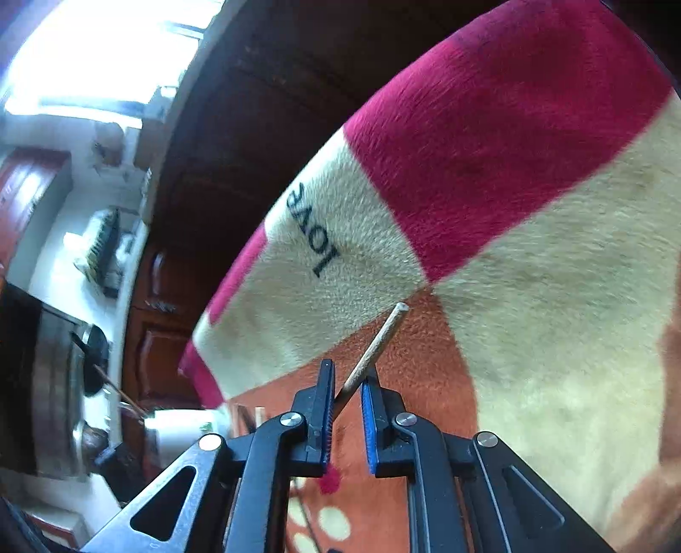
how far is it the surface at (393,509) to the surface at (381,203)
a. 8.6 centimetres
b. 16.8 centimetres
b

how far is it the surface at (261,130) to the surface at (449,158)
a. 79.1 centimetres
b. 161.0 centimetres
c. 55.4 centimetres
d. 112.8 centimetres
a

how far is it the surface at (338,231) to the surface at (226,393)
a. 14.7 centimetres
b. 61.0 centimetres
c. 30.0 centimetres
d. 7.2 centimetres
c

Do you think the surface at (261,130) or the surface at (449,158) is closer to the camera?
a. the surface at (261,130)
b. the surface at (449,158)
b

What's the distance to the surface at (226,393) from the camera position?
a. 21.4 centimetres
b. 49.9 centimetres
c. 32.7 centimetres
c

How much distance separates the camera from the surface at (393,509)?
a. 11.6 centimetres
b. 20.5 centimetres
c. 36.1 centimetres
a

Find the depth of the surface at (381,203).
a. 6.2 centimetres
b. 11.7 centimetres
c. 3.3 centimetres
b

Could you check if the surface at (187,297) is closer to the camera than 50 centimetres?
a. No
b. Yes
a

